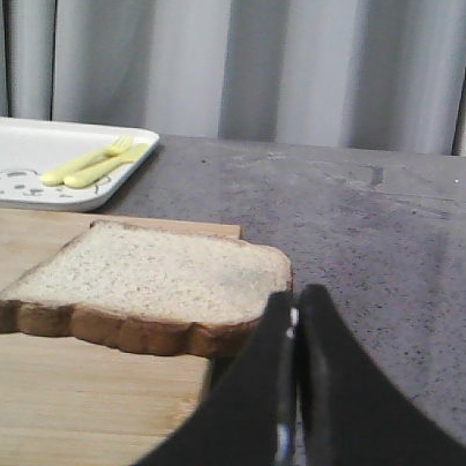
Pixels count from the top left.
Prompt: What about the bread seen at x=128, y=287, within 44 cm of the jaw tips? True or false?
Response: true

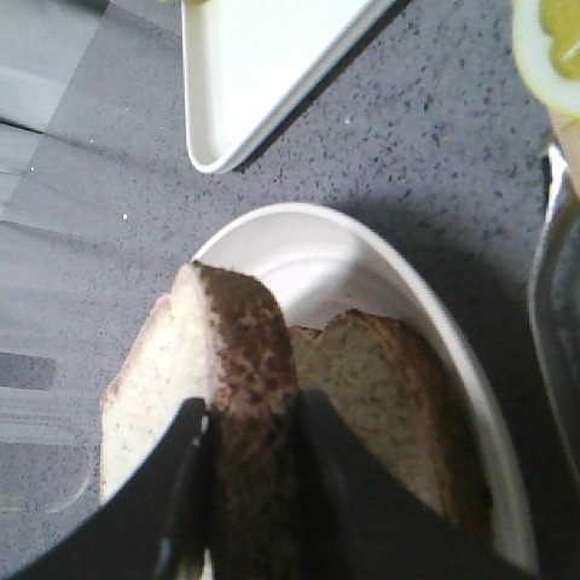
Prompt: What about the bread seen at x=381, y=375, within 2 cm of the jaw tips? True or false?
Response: false

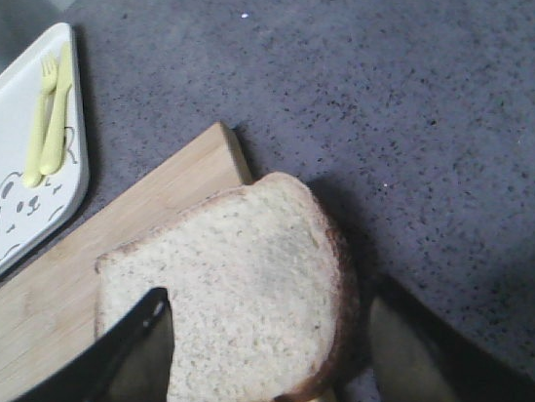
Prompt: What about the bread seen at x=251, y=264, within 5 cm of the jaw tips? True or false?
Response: false

